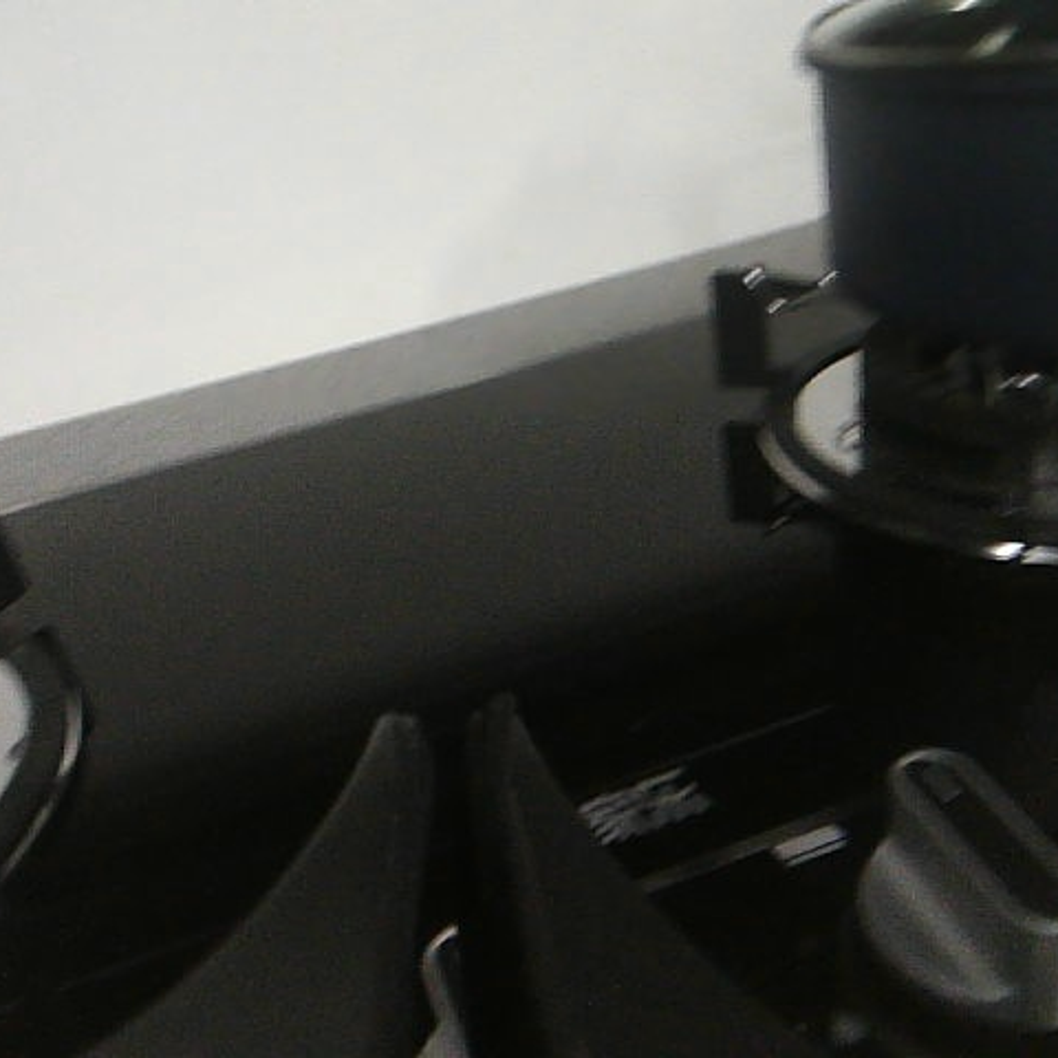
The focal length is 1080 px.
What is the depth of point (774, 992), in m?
0.222
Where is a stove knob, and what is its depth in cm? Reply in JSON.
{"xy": [977, 893], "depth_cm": 20.6}
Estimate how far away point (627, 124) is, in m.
0.577
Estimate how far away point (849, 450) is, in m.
0.375
